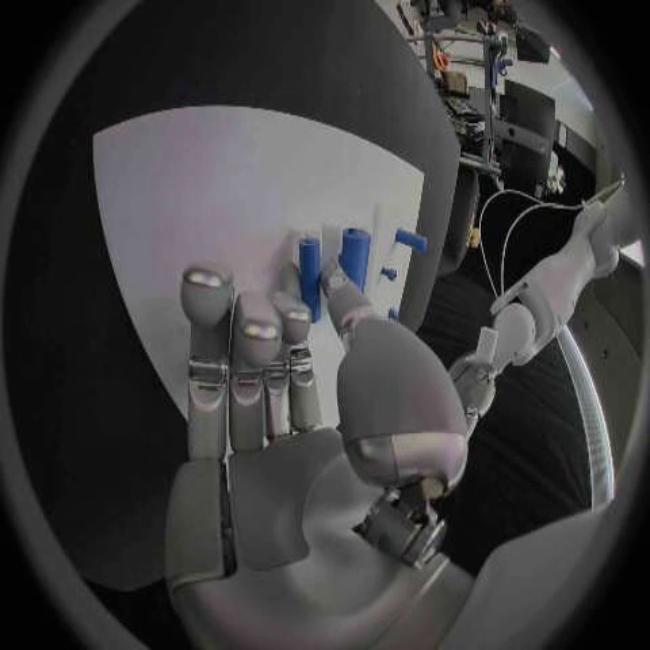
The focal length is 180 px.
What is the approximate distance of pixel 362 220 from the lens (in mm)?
169

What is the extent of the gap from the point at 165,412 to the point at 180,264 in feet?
0.297

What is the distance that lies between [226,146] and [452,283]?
8.927ft

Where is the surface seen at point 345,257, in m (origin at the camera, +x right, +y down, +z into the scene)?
(0.021, -0.042, 0.140)

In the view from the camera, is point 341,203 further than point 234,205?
Yes

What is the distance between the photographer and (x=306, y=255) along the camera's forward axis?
115mm

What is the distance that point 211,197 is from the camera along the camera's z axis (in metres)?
0.079

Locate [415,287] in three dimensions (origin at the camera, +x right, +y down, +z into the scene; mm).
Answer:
(247, -76, 429)

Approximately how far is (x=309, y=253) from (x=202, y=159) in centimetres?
7.8

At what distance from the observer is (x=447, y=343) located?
50.29 inches

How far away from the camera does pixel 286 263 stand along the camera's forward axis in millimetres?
130

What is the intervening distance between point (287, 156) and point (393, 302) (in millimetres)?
275

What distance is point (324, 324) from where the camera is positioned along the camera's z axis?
0.188m

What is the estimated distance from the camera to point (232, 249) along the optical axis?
9.9cm

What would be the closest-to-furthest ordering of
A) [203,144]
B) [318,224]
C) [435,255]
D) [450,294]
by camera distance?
[203,144], [318,224], [435,255], [450,294]

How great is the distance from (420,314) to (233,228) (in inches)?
26.76

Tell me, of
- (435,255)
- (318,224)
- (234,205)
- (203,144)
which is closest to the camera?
(203,144)

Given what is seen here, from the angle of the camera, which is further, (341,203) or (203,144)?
(341,203)

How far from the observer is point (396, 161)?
173 mm

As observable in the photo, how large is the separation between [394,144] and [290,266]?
7.22 inches

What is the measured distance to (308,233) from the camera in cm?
13.3

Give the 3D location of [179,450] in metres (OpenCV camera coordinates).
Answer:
(-0.124, 0.089, 0.117)

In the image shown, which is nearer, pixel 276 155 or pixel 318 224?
pixel 276 155
